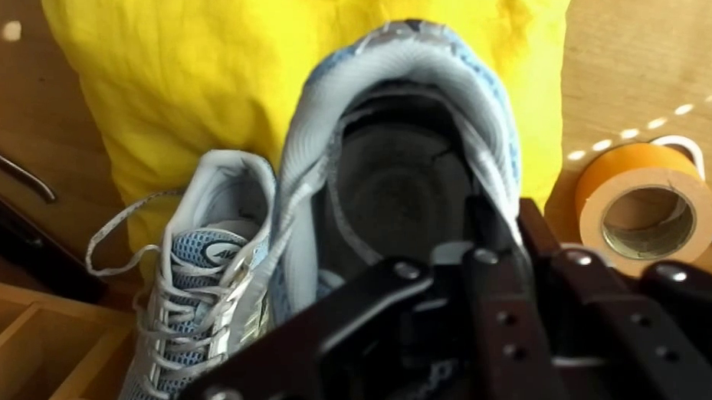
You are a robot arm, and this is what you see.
Query: What's the range from the camera to the surface at (x=539, y=327) in cm?
Result: Around 9.5 cm.
Query: Report the depth value at the surface at (x=188, y=257). (in cm)
Result: Around 38.4 cm.
Query: Pick the farther one: the surface at (x=28, y=40) or the surface at (x=258, y=208).
Result: The surface at (x=28, y=40).
